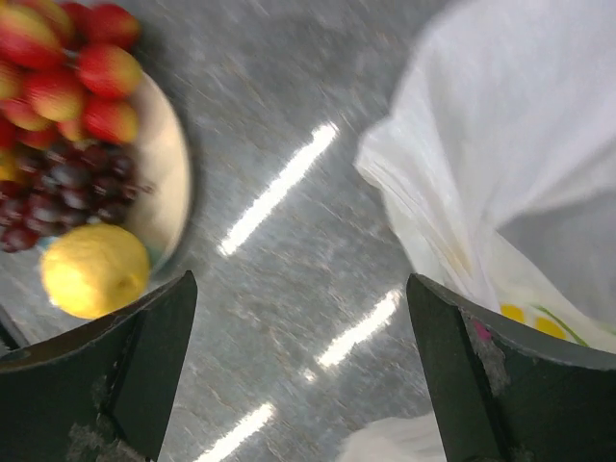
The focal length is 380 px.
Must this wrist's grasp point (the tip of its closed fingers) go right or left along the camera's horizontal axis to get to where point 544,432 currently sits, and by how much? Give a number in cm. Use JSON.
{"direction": "right", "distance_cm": 4.4}

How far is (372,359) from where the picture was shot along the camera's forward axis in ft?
0.921

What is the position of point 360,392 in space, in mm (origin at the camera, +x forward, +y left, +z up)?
(287, -41, -123)

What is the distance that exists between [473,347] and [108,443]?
88mm

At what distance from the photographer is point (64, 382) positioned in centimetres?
6.8

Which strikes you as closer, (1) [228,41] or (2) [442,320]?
(2) [442,320]

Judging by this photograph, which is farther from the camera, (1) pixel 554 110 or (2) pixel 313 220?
(2) pixel 313 220

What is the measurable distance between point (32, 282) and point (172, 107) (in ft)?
0.870

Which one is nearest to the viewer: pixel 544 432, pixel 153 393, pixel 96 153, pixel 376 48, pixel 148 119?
pixel 544 432

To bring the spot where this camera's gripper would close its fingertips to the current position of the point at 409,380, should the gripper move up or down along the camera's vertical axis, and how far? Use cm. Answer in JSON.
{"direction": "down", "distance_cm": 8.8}

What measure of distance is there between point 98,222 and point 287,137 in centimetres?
16.6

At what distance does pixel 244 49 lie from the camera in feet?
0.935

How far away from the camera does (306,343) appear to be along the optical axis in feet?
0.977

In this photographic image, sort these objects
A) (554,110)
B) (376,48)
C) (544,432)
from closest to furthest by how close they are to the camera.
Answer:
(544,432), (554,110), (376,48)

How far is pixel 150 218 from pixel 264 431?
20.9cm

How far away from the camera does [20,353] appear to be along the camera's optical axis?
76 mm

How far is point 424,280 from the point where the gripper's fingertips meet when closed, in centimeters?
4.7

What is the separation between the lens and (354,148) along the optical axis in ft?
0.871

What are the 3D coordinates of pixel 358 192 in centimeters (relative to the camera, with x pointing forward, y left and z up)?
(26.9, -3.7, 2.8)

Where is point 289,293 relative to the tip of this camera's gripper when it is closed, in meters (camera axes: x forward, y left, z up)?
(0.149, 0.012, -0.028)

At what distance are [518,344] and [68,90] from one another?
0.309 m

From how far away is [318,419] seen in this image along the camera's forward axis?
11.93 inches

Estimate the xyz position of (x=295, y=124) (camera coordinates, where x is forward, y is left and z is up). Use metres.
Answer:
(0.279, 0.008, 0.079)

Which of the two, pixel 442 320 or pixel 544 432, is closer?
pixel 544 432

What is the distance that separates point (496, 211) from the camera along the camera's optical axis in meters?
0.226

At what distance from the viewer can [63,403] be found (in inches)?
2.66

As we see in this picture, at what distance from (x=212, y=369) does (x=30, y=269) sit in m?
0.240
